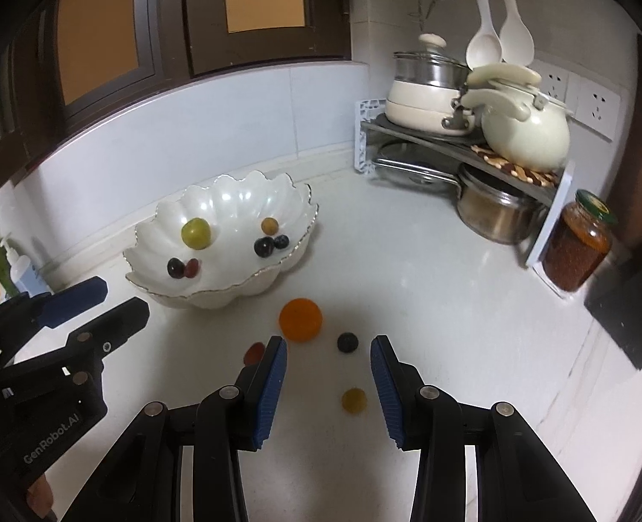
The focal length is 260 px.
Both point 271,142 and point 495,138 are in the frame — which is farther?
point 271,142

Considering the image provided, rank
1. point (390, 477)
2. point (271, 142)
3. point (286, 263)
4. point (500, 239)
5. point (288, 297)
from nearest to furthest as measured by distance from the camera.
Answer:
point (390, 477), point (286, 263), point (288, 297), point (500, 239), point (271, 142)

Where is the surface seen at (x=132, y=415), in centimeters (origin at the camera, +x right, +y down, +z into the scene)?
(-21.1, 16.7, 19.8)

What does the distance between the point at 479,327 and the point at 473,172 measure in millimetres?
244

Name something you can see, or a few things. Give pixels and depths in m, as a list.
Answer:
- yellow-green fruit [353,400]: 0.205 m
- red fruit [253,353]: 0.250 m
- white scalloped bowl [163,217]: 0.383 m
- green fruit [196,233]: 0.359 m
- cream kettle [525,132]: 0.248 m
- dark grape [347,342]: 0.254 m

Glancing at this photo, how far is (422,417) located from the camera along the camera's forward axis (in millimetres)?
63

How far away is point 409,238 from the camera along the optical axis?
38.9cm

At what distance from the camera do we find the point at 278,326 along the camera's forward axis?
287mm

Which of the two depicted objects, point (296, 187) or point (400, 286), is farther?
point (296, 187)

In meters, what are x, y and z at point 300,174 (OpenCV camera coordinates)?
(-0.043, -0.183, 0.539)

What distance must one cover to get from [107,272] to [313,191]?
43.9cm

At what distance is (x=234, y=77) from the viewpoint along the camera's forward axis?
14.20 inches

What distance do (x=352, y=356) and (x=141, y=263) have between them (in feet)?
1.010

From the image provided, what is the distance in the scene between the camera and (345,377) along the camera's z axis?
0.776ft

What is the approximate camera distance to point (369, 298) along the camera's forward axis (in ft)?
1.012

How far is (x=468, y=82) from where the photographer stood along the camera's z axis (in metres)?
0.299

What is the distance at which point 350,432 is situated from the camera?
19.6 cm

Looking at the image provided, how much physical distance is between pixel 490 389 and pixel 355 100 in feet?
1.886
